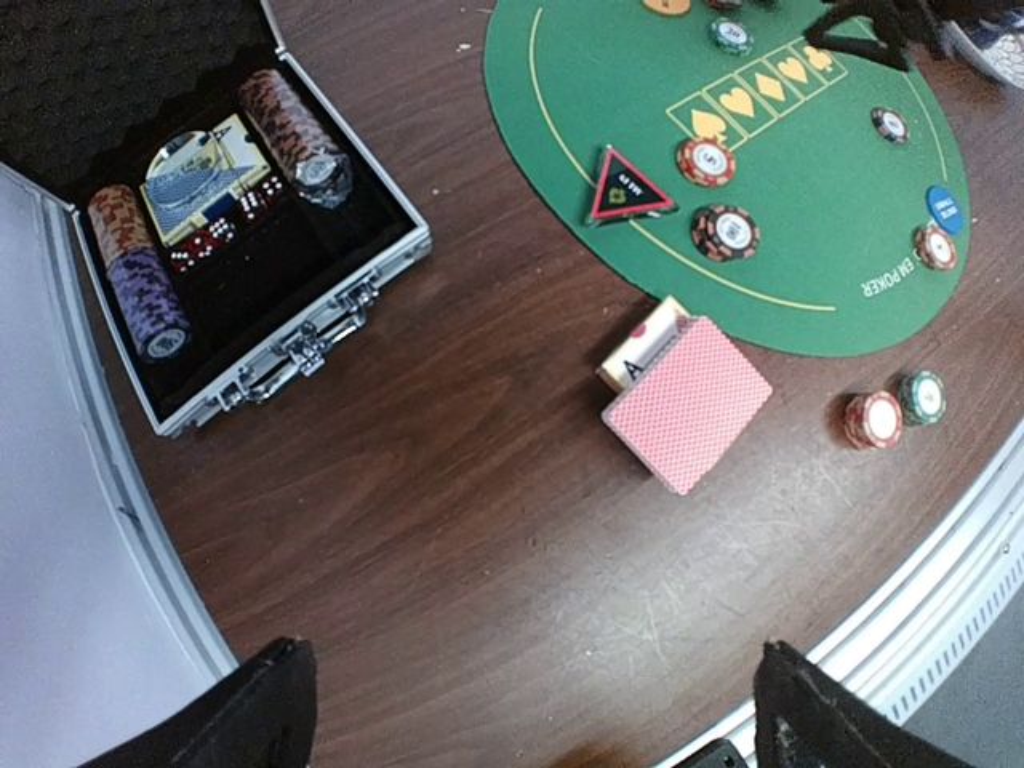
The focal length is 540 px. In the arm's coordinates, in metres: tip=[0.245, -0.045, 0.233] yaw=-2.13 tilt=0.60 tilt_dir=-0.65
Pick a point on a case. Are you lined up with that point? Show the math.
Case: pixel (104, 80)
Going straight down, the gripper lands at: (507, 551)
Error right in the picture ≈ -0.267 m
Error up in the picture ≈ 0.278 m
Picture right, in the arm's axes = (cos(yaw), sin(yaw)) = (cos(-2.13), sin(-2.13)) = (-0.531, -0.848)
Picture up, in the arm's axes = (-sin(yaw), cos(yaw)) = (0.848, -0.531)
Move = error right · picture right + error up · picture up = -0.267 · (-0.531, -0.848) + 0.278 · (0.848, -0.531) = (0.378, 0.079) m
New position = tip + move = (0.245, -0.045) + (0.378, 0.079) = (0.623, 0.034) m
Distance to move = √(0.378² + 0.079²) = 0.386 m
Lined up (within 0.02 m)? 0.386 ≥ 0.02, so no
